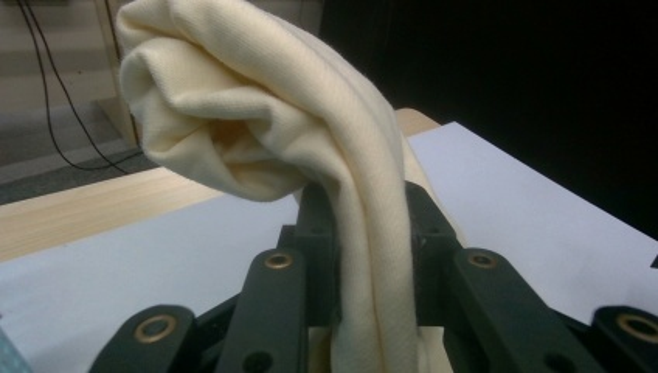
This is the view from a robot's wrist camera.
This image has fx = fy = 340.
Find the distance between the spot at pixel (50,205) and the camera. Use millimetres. 346 millimetres.
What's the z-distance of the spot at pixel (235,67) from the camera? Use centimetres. 8.4 centimetres.
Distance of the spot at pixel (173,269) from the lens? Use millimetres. 296 millimetres.
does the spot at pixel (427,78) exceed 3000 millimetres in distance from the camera No.
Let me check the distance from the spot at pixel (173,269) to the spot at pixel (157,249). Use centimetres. 2.8 centimetres.
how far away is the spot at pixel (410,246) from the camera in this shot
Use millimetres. 80 millimetres.
